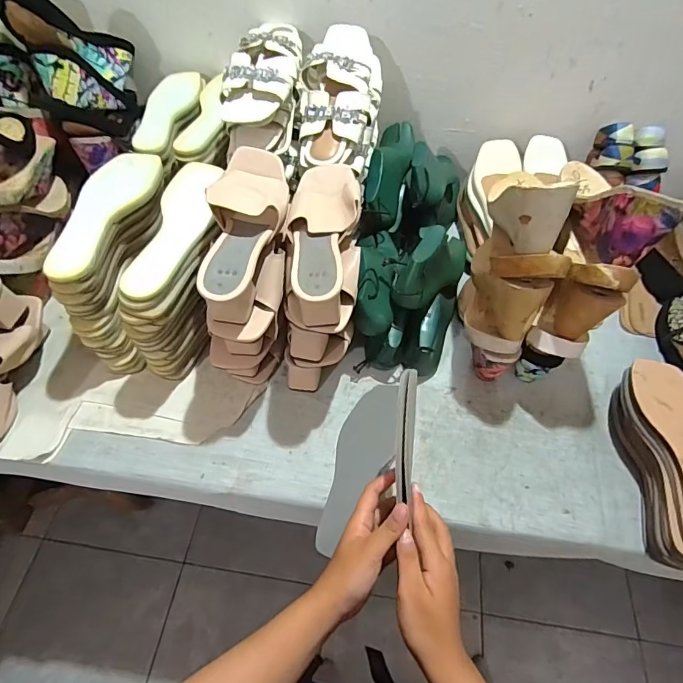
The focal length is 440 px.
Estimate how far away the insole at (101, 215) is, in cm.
57.8
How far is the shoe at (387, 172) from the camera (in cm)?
79.7
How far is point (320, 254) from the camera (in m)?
0.52
